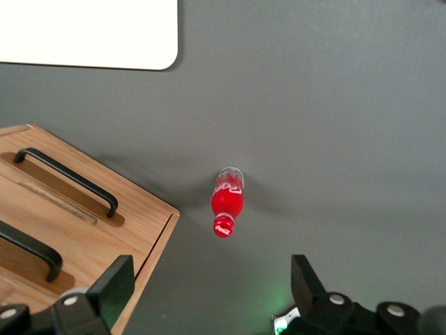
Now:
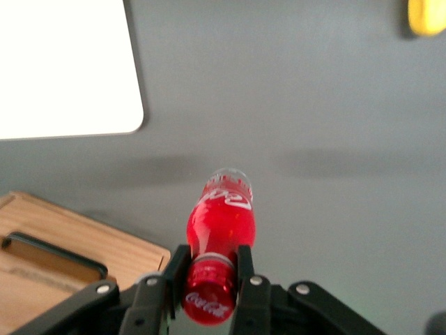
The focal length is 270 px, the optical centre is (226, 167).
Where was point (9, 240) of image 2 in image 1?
[23, 156]
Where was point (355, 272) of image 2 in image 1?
[370, 259]
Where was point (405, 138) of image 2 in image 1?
[437, 110]
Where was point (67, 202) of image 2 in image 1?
[83, 142]
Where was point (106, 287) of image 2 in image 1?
on the gripper
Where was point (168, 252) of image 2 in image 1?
[178, 211]
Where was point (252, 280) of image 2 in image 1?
on the gripper
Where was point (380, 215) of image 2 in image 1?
[403, 194]
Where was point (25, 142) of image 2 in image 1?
[53, 71]
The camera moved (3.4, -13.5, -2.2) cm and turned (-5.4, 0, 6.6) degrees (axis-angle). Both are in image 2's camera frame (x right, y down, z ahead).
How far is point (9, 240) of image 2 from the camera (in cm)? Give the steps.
Match in image 1: (23, 156)
Lens distortion: small
Without the rotation = (23, 156) rotated by (5.4, 0, -6.6) degrees = (21, 154)
Parallax in y = 154 − 240 = -86 px
Pixels from centre = 154 − 167 = -13 px
Depth = (focal length × move down − pixels from centre × move ahead) ÷ parallax = (270 × (-13.5) − (-13) × (-2.2)) ÷ (-86) = (-3645 − 28.6) ÷ (-86) = -3673.6 ÷ (-86) = 42.7 cm
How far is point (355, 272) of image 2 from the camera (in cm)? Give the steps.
Match in image 1: (370, 259)
Lens distortion: small
Without the rotation = (370, 259) rotated by (5.4, 0, -6.6) degrees = (374, 215)
Parallax in y = 215 − 272 = -57 px
Pixels from centre = 215 − 167 = 48 px
Depth = (focal length × move down − pixels from centre × move ahead) ÷ parallax = (270 × (-13.5) − 48 × (-2.2)) ÷ (-57) = (-3645 − (-105.6)) ÷ (-57) = -3539.4 ÷ (-57) = 62.1 cm
